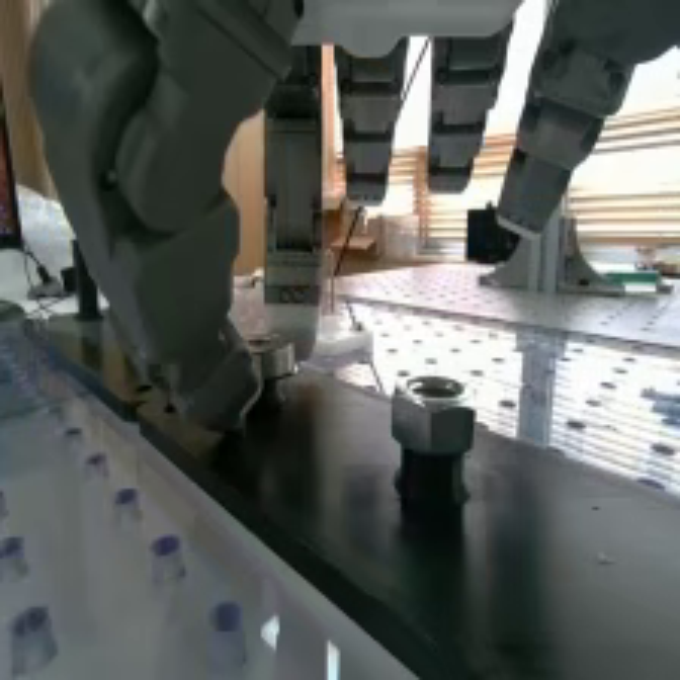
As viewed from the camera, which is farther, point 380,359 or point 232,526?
point 380,359

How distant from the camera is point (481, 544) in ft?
0.27

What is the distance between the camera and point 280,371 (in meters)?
0.14

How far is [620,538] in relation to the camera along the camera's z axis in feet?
0.28

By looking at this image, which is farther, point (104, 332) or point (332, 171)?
point (332, 171)

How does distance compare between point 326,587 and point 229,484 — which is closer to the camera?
point 326,587

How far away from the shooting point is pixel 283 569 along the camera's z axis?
0.279 ft

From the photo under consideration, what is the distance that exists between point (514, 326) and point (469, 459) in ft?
0.66

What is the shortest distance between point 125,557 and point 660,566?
10.7 centimetres

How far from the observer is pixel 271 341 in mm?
146

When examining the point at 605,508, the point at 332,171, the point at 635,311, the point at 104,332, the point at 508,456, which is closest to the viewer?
the point at 605,508

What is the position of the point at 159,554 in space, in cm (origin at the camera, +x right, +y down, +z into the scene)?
(-4.0, 3.5, 8.9)

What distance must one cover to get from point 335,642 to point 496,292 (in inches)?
15.71

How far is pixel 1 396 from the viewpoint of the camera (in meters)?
0.17

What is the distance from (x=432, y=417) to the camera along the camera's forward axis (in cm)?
8.9

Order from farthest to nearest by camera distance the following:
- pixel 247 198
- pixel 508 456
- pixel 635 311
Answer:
pixel 247 198 → pixel 635 311 → pixel 508 456

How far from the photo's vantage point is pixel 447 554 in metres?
0.08

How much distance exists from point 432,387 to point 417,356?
11.9cm

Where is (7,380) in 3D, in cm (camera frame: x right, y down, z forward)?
(-15.5, 1.5, 19.0)

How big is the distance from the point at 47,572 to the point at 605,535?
115mm

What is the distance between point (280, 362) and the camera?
0.458 ft

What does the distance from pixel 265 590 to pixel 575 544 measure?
0.202 feet

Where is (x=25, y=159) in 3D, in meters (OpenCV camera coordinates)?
(-1.466, -0.622, 1.898)
